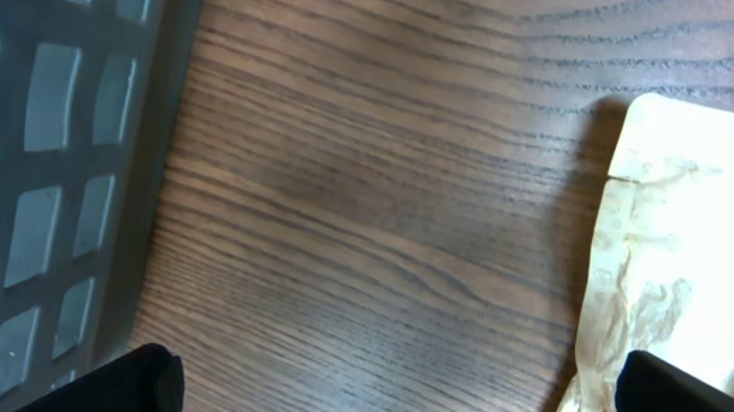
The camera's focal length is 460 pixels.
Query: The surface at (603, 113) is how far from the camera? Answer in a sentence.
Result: Measured from the camera, the surface at (603, 113) is 6.0 inches away.
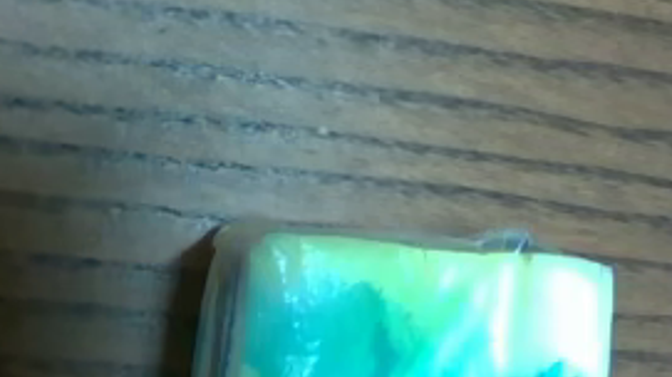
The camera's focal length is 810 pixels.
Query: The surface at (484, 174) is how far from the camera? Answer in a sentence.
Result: Measured from the camera, the surface at (484, 174) is 5.0 inches away.
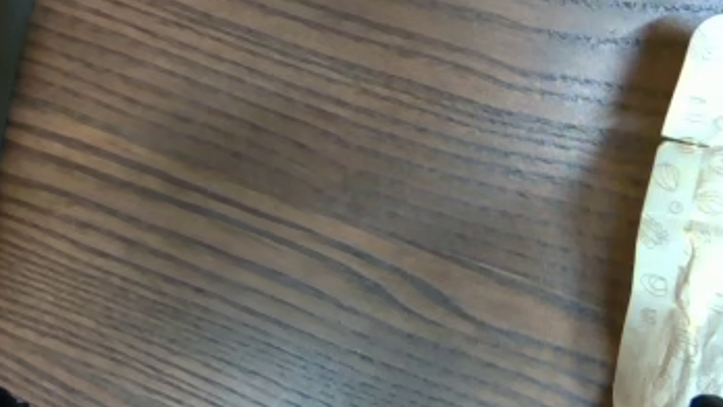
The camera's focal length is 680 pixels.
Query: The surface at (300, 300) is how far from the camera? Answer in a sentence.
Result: Measured from the camera, the surface at (300, 300) is 7.2 inches away.
